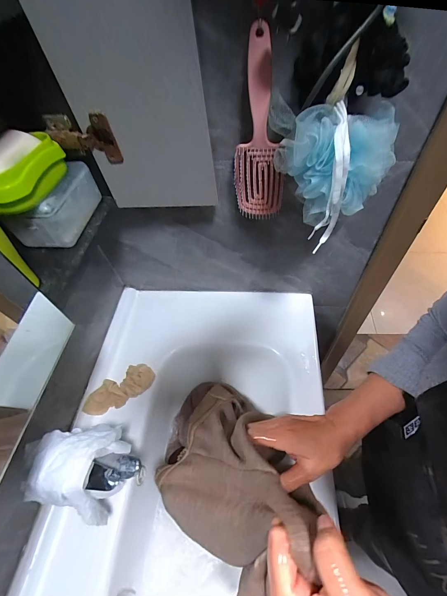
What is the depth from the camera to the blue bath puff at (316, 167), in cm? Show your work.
Edges: (315, 105), (315, 226)
Real size parallel to the image plane ~ 15.2 cm
Size in pixels = 226 - 105 = 121 px
Focal length ~ 270 px
Depth = focal length * real size / size in pixels = 270 * 15.2 / 121 = 33.9 cm
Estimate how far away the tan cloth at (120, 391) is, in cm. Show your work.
Edges: (81, 410), (153, 371)
Real size parallel to the image plane ~ 16.3 cm
Size in pixels = sqrt((153 - 81)**2 + (410 - 371)**2) = 82 px
Depth = focal length * real size / size in pixels = 270 * 16.3 / 82 = 53.7 cm
